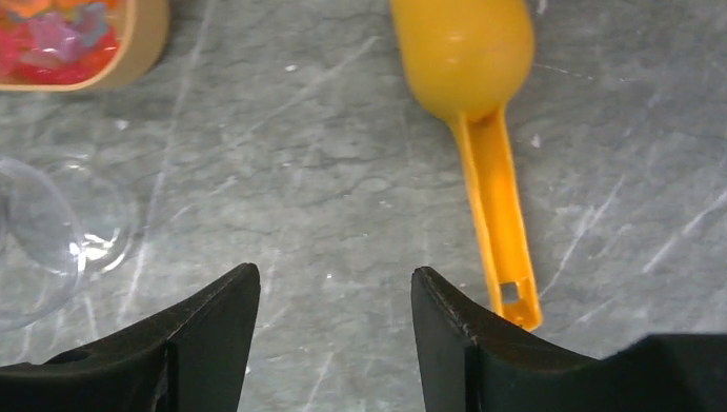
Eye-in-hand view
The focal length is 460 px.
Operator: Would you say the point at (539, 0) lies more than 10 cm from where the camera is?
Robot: Yep
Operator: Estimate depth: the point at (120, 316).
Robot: ~27.4 cm
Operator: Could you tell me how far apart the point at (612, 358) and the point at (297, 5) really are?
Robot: ~22.9 cm
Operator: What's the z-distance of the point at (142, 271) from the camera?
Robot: ~26.6 cm
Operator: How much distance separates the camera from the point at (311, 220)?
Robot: ~25.7 cm
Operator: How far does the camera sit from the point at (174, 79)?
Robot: ~24.0 cm
